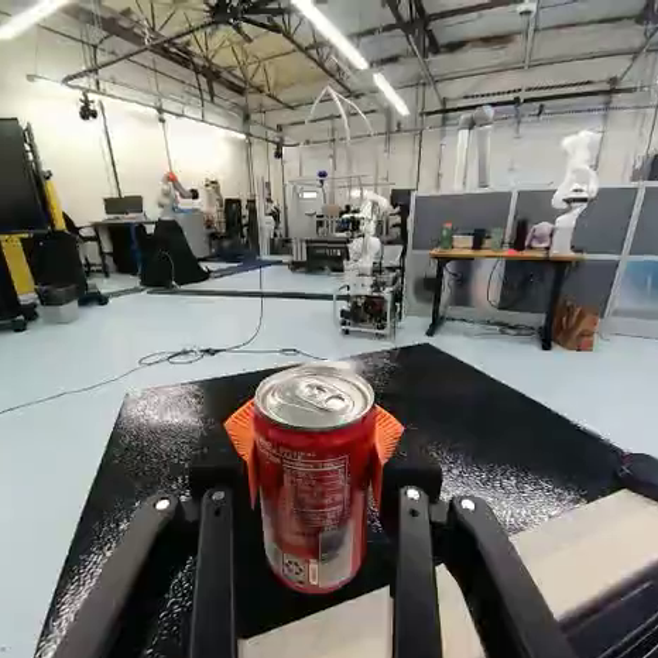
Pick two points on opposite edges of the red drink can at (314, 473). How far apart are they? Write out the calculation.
True size ≈ 11.6 cm
Endpoints: (314, 365), (314, 592)
Apparent size = 592 - 365 = 227 px
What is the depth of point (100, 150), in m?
5.664
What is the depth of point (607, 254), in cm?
282.3
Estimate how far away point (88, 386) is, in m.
2.188
